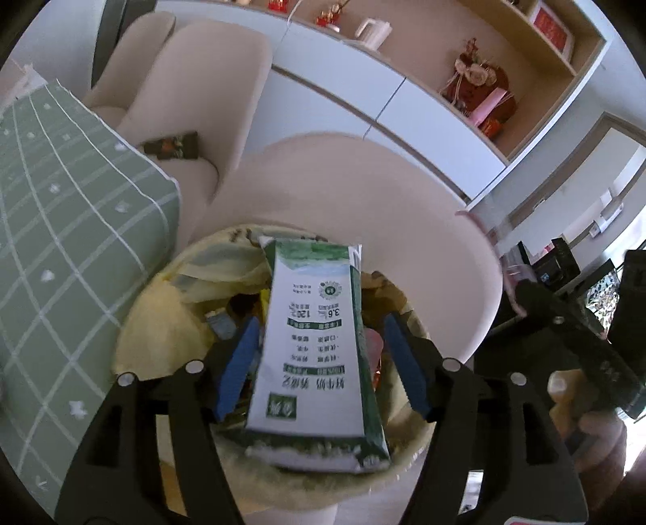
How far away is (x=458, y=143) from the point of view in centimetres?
62.5

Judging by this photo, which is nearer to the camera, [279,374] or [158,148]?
[279,374]

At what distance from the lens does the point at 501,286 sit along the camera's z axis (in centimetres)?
25.4

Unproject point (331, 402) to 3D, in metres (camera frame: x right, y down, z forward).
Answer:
(0.005, 0.065, 0.098)

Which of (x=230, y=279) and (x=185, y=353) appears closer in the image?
(x=185, y=353)

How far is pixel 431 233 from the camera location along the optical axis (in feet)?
0.787

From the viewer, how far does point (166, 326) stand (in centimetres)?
10.9

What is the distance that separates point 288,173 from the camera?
20.0cm

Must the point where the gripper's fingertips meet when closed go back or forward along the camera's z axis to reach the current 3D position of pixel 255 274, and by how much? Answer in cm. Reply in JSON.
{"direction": "forward", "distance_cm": 5.2}

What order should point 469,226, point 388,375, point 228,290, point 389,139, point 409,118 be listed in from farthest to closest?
point 389,139
point 409,118
point 469,226
point 388,375
point 228,290

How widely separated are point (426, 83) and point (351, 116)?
400 millimetres

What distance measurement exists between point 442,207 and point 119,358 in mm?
315

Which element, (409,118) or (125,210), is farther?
(409,118)

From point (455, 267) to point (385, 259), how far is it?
8.4 cm

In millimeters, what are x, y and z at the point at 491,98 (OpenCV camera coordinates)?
(579, -539, 558)

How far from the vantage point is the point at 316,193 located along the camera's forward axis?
0.215m

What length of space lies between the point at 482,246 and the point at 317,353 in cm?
23.6

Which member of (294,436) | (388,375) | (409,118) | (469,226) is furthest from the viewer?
(409,118)

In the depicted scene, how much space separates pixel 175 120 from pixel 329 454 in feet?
3.021

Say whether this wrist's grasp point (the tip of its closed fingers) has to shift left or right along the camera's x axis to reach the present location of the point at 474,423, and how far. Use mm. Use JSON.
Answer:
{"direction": "right", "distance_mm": 43}

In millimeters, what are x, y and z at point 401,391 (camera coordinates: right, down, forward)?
(71, 116, 185)

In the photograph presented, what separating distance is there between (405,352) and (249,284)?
0.413ft

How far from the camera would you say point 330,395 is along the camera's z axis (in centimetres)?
10.0

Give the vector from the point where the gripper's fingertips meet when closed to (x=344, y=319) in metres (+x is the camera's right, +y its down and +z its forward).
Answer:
(0.014, 0.000, 0.005)

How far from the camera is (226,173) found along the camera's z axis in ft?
2.255

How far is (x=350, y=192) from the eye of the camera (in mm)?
221

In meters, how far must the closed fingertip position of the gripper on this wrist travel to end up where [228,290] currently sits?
0.077
